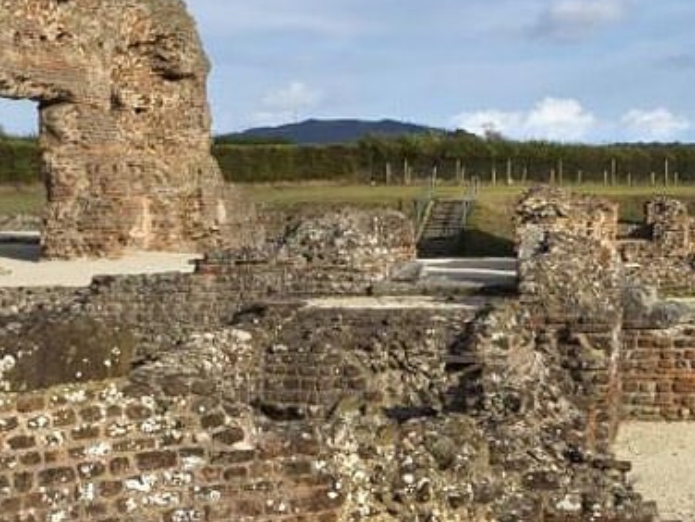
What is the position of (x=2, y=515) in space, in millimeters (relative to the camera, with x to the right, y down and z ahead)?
(-1399, 1033, 5935)

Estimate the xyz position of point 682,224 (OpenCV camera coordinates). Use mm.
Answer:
(8222, -881, 35255)

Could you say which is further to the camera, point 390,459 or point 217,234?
point 217,234

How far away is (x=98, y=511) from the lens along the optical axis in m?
6.24

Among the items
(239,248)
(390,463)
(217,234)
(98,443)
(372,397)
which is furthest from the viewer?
(217,234)

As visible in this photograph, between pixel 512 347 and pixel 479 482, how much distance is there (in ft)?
14.0

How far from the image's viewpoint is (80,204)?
28.4m

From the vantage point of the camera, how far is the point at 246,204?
35.2 m

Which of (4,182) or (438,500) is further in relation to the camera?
(4,182)

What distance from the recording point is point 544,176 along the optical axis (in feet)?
214

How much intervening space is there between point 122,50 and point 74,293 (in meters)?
12.6

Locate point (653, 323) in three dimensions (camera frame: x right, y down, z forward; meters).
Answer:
(2.99, 0.61, 14.06)

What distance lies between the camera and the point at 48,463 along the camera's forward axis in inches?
239

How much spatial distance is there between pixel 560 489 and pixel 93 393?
320 centimetres

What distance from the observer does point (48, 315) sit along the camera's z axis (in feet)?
21.2

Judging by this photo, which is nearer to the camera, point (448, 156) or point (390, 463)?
point (390, 463)

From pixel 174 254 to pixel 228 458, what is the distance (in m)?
23.5

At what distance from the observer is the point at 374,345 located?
482 inches

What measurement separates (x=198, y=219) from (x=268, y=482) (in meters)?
25.5

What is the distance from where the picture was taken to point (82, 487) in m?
6.18

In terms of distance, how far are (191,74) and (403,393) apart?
2093 centimetres

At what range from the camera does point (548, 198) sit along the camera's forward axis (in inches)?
917

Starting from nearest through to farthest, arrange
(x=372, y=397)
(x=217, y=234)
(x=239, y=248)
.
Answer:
1. (x=372, y=397)
2. (x=239, y=248)
3. (x=217, y=234)
